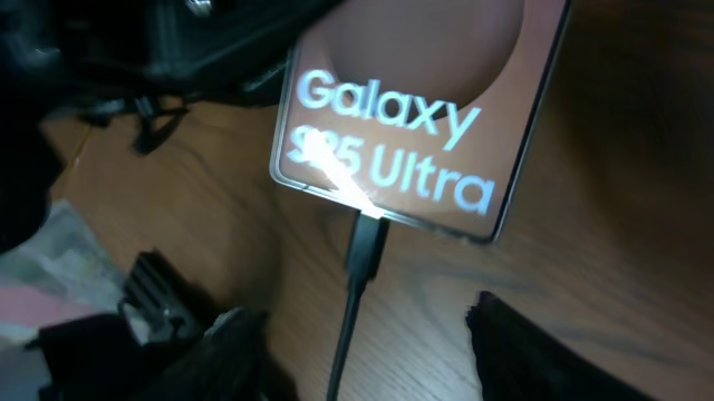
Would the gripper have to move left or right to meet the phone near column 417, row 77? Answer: right
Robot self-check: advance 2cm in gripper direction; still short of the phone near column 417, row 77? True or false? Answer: true
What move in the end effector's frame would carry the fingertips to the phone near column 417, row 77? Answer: right by 1.9cm, up by 5.9cm and forward by 4.2cm
